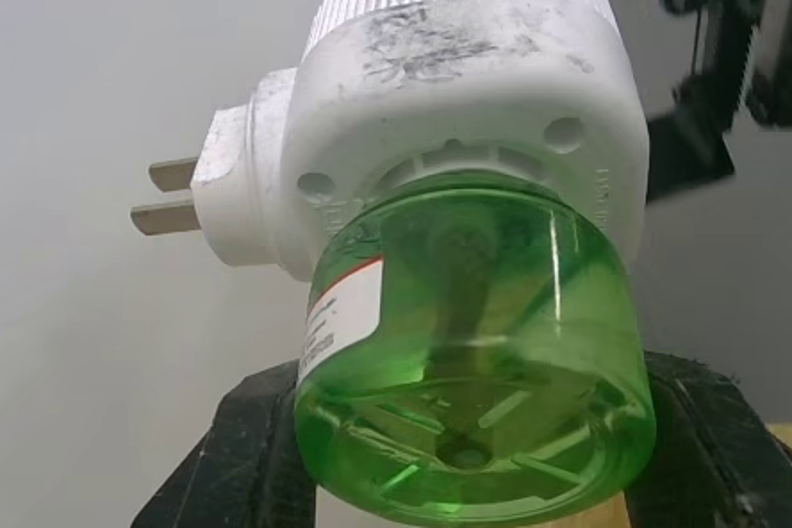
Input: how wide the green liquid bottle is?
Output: 3.7 cm
